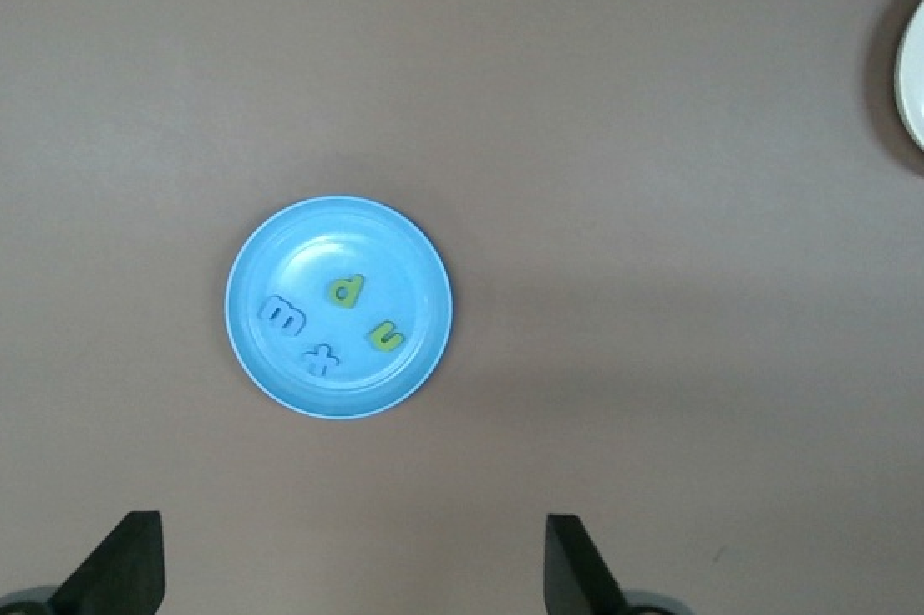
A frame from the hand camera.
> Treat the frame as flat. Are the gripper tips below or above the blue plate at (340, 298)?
The gripper tips appear below the blue plate at (340, 298) in the frame.
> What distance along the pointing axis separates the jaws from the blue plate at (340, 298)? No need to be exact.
0.43 meters or so.
